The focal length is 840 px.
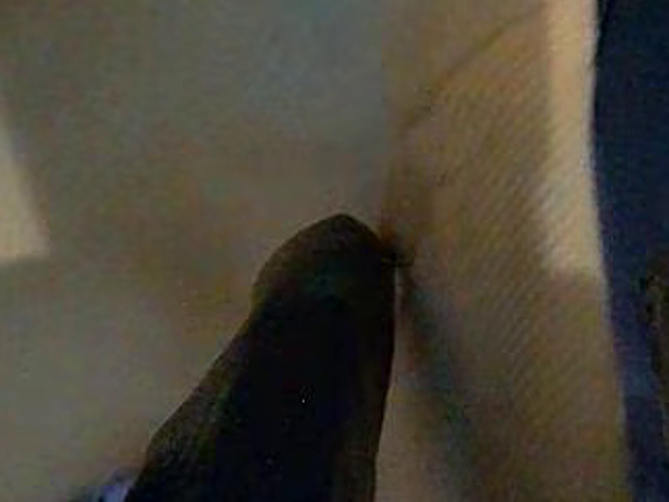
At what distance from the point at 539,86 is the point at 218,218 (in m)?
0.058

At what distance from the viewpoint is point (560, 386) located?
3.00 inches

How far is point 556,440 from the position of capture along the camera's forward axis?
0.076 m

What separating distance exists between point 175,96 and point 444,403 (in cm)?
5.4

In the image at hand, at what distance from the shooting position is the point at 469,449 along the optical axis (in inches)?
3.44

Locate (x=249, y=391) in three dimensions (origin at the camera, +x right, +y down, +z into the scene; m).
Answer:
(-0.007, 0.011, 0.069)

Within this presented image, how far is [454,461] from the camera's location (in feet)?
0.295

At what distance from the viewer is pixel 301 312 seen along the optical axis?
0.078 metres

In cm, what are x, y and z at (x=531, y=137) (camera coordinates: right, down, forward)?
(1.8, -1.1, 7.6)

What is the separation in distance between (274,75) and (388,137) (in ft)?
0.057

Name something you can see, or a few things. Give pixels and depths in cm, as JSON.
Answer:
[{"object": "yellow garment", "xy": [301, 67], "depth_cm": 10.5}]

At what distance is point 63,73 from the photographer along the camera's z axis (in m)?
0.111

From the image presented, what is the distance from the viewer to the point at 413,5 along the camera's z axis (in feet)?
0.296

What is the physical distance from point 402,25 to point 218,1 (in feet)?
0.085

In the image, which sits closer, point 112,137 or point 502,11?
point 502,11

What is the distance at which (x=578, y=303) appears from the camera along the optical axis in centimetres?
7.7
